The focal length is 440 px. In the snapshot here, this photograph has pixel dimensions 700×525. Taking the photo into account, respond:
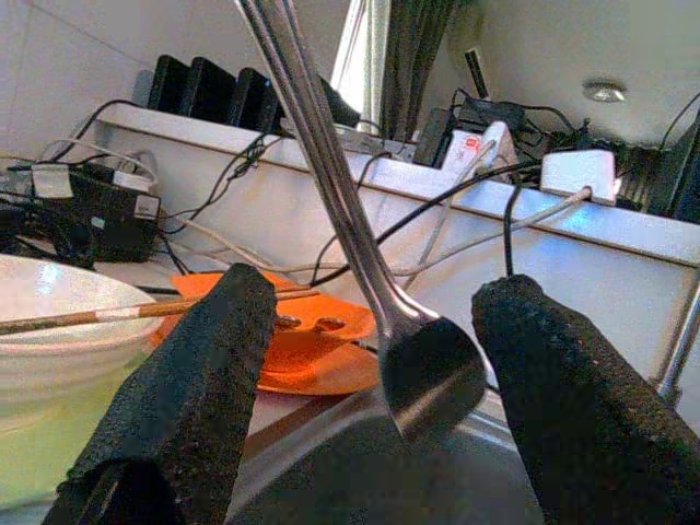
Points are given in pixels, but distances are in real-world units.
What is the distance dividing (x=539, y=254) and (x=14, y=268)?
1.550ft

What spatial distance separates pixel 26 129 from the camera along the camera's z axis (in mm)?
688

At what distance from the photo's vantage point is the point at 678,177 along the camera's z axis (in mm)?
504

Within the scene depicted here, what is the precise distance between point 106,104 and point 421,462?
29.04 inches

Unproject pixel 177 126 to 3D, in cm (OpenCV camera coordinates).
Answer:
(-27.5, -21.2, 69.8)

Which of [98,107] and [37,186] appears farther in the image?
[98,107]

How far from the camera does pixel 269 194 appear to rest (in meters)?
0.626

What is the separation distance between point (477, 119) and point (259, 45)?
1.692 feet

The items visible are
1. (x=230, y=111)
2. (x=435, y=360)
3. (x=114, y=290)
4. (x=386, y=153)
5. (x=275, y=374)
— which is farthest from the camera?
(x=230, y=111)

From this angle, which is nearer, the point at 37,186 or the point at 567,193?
the point at 567,193

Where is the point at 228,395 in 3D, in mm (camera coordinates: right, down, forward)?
(-19, 22, 70)

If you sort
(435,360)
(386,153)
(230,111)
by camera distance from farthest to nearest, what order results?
(230,111) > (386,153) > (435,360)

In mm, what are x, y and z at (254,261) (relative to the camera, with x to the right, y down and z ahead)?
(-132, 4, 606)

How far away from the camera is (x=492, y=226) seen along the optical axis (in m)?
0.493

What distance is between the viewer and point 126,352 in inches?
9.32

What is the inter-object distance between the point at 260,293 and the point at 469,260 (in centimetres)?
43.5

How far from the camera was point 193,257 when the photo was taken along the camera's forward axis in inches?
26.08

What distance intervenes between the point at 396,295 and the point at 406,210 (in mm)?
427

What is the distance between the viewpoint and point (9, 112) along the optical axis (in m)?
0.665

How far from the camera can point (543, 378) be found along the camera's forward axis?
0.252 feet

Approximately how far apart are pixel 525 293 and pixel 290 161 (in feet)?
1.789

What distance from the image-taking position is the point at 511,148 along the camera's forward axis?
20.35 inches

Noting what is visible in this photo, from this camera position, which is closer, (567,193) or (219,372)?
(219,372)
